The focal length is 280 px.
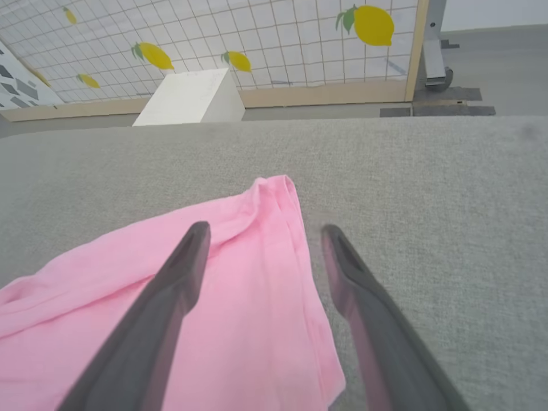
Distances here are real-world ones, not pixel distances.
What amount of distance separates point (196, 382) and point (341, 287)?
116 millimetres

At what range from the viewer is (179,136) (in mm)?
312

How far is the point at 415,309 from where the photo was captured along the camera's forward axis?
0.520ft

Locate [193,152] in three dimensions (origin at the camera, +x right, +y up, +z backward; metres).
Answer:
(-0.083, 0.055, -0.287)

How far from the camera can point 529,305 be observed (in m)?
0.149

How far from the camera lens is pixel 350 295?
0.081m

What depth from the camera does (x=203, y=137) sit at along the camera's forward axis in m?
0.299

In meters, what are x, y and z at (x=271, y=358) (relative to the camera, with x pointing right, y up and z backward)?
(-0.001, -0.081, -0.151)

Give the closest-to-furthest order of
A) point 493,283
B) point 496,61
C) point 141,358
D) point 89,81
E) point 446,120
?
point 141,358 → point 493,283 → point 446,120 → point 496,61 → point 89,81

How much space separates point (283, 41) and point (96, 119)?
88.9cm

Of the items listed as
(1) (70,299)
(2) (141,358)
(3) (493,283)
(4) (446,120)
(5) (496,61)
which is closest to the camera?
(2) (141,358)

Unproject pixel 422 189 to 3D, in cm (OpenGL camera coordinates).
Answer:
(10.3, 1.1, -20.2)

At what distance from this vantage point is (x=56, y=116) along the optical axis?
1.223 metres

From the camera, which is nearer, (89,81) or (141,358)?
(141,358)

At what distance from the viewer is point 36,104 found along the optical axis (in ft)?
3.862

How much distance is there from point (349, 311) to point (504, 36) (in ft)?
3.117

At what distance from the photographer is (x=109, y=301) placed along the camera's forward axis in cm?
18.2

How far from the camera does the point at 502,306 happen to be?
15.1cm

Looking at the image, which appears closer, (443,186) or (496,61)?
(443,186)

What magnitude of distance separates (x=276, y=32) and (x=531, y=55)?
0.654 meters

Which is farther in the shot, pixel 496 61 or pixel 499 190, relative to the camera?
pixel 496 61

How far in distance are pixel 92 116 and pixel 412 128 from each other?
51.58 inches

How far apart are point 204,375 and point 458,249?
0.532 feet
